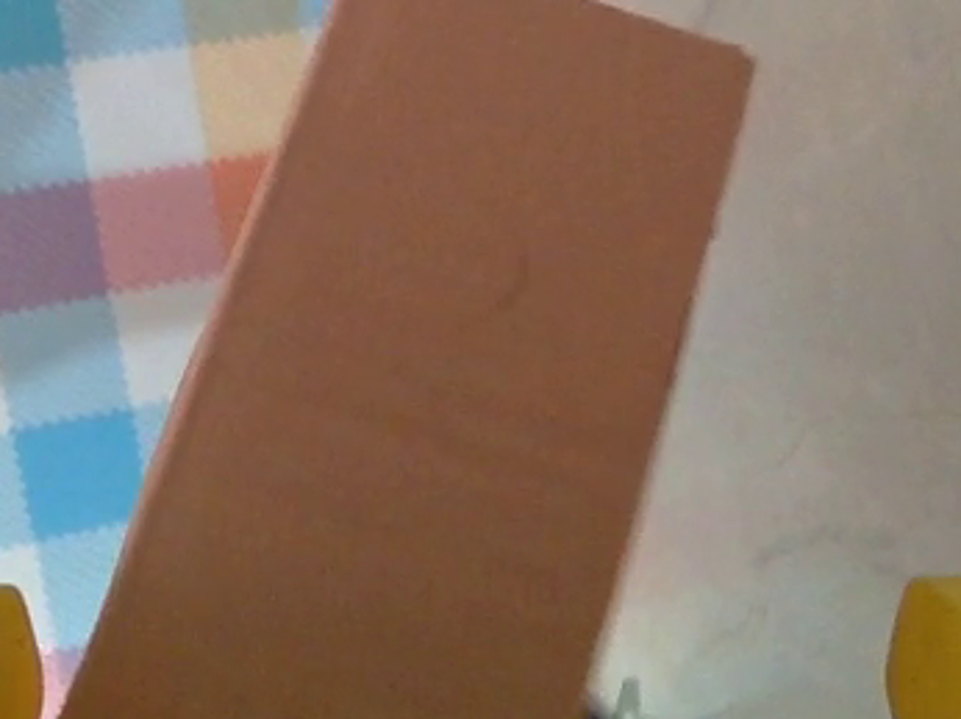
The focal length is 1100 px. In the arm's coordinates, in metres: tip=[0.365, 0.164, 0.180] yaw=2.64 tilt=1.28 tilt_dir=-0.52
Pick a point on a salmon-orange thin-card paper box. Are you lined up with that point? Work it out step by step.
Salmon-orange thin-card paper box: at (329, 692)
Where the gripper would land if lowered vertically: (460, 637)
Error right in the image ≈ 0.007 m (measured parallel to the ground, though from here the point appears left of the landing spot)
Error up in the image ≈ 0.005 m (measured parallel to the ground, though from here the point appears below the landing spot)
Image right, in the arm's axes = (cos(yaw), sin(yaw)) = (cos(2.64), sin(2.64)) = (-0.877, 0.481)
Image up, in the arm's axes = (-sin(yaw), cos(yaw)) = (-0.481, -0.877)
Move = error right × image right + error up × image up = 0.007 × (-0.877, 0.481) + 0.005 × (-0.481, -0.877) = (-0.009, -0.001) m
New position = tip + move = (0.365, 0.164) + (-0.009, -0.001) = (0.356, 0.163) m
Length of the move = √((-0.009)² + (-0.001)²) = 0.009 m
Lined up (within 0.02 m)? 0.009 < 0.02, so yes
